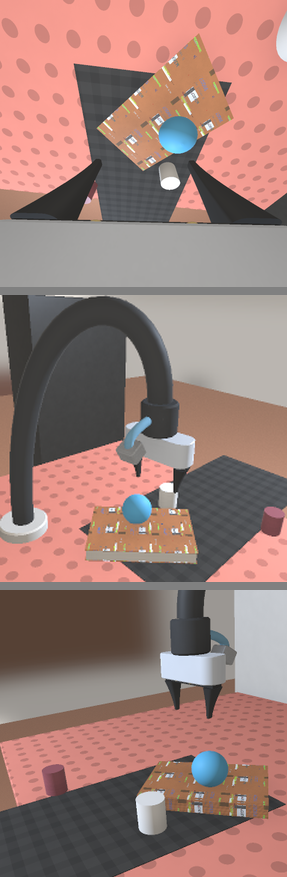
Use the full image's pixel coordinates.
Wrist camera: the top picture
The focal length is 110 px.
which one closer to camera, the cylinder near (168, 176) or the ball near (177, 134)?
the ball
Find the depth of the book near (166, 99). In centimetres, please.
16.7 cm
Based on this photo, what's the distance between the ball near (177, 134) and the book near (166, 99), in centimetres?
6.4 cm
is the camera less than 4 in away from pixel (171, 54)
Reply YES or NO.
NO
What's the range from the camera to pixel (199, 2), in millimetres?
132 mm
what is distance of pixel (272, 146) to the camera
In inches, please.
9.1 in
